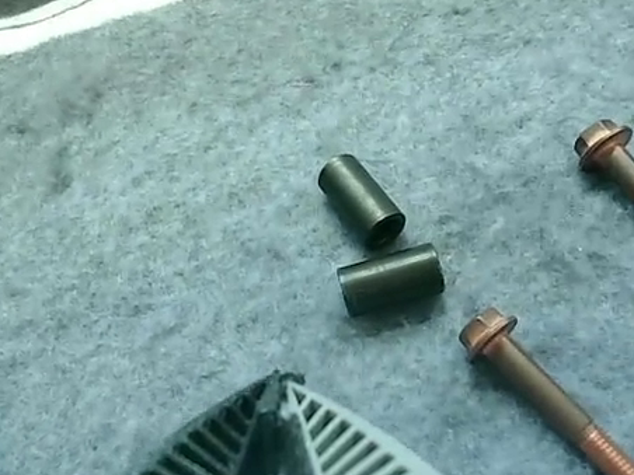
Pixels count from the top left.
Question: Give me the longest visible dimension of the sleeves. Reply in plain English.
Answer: around 3.9 cm

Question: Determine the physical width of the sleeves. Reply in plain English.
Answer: 1.8 cm, roughly.

